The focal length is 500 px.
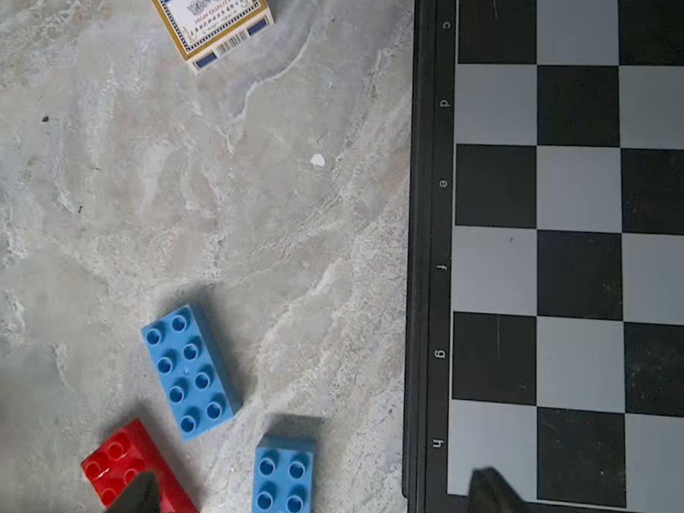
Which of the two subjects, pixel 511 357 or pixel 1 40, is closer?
pixel 511 357

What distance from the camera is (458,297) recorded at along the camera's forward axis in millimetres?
250

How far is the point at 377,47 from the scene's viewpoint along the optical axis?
291mm

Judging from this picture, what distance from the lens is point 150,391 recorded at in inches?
11.52

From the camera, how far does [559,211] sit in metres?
0.250

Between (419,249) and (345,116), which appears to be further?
(345,116)

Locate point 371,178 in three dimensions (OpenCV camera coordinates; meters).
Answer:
(0.017, -0.044, 0.290)

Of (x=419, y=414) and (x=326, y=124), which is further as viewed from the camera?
(x=326, y=124)

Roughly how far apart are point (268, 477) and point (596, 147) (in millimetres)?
230

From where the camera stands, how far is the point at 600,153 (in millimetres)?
250

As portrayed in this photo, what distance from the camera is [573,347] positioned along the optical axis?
249mm

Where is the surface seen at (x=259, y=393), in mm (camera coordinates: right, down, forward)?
(-48, 73, 291)

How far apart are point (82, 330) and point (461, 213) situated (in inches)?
8.99

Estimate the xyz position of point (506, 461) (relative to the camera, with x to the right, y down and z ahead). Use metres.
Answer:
(0.076, 0.088, 0.246)

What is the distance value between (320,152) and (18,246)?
195 mm

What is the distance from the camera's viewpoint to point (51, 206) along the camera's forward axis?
0.966 feet

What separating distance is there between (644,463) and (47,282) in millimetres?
329

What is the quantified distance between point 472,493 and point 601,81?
8.60 inches

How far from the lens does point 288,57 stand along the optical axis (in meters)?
0.292

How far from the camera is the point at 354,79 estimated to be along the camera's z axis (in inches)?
11.48

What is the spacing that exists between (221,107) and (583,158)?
0.200m
